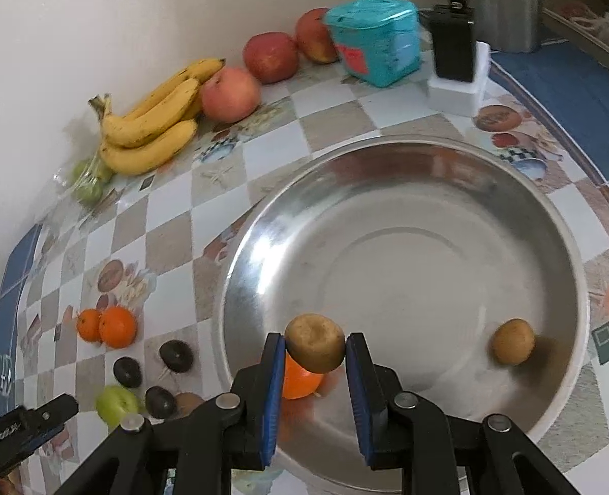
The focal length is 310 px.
Hey, which is nearer the camera, the spot at <470, 325> or the spot at <192, 50>?
spot at <470, 325>
Guess how far the spot at <124, 211> is from the lens. Measure in millimeters.
364
Would you say the spot at <235, 60> lies more than 1000 mm from where the camera is? Reply YES or NO.
NO
Which of the spot at <121, 345> and the spot at <200, 152> is at the front, depth-wise?
spot at <121, 345>
Next, the distance between the spot at <470, 325> and the spot at <192, 50>. Measure in millimeters.
495
I want to know how far the spot at <443, 211> is from the camera. Measure in millimeters.
212
